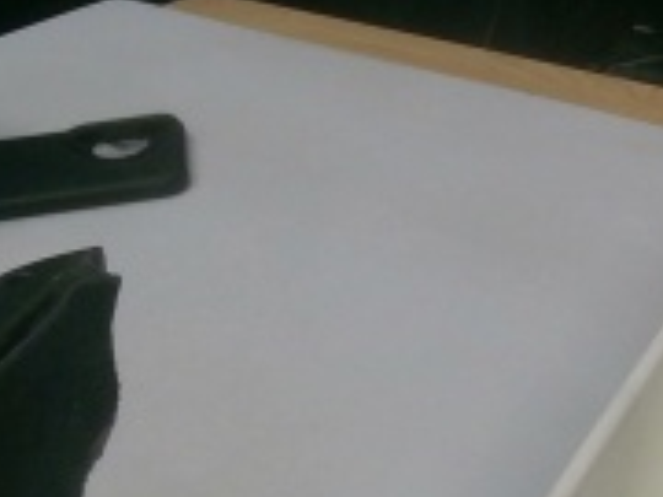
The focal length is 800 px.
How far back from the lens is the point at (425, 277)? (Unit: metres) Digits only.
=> 0.334
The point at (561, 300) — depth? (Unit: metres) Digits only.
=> 0.314
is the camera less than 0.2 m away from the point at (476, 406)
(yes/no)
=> no
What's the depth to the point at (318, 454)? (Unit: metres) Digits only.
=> 0.259
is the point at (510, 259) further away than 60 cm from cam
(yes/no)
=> no
